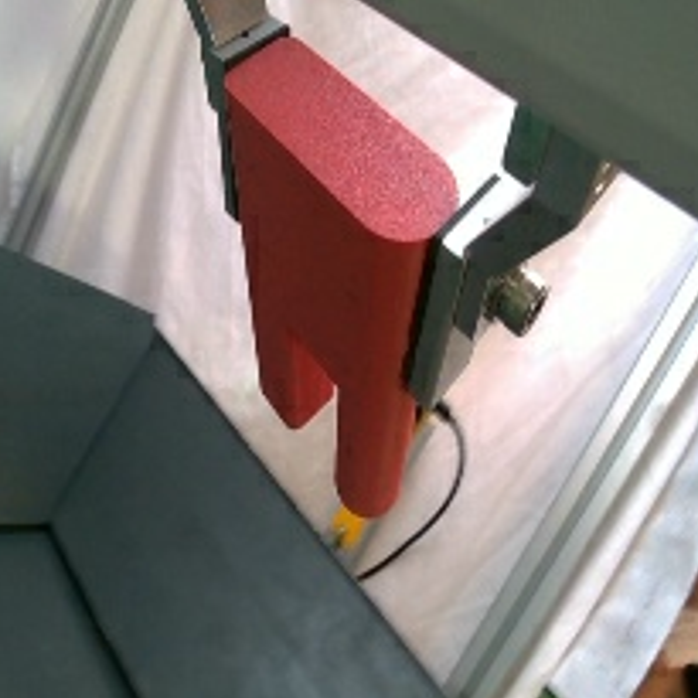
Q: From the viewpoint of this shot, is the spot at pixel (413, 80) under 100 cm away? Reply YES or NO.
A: YES
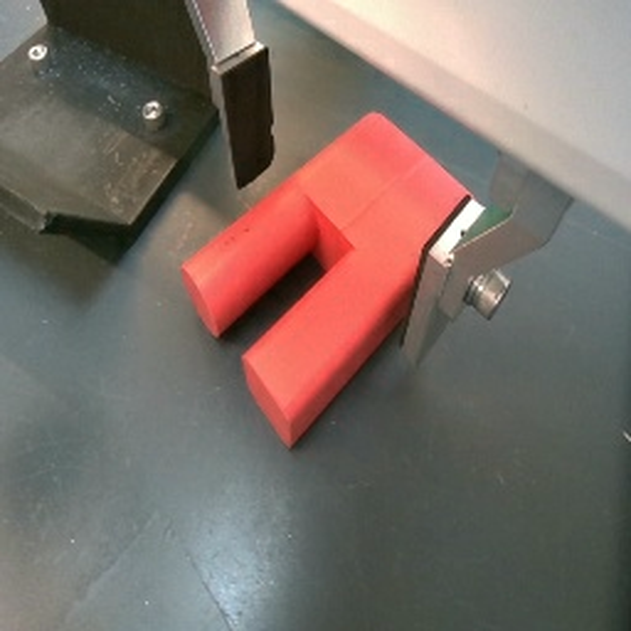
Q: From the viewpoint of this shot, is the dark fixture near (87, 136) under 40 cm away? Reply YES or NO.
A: YES
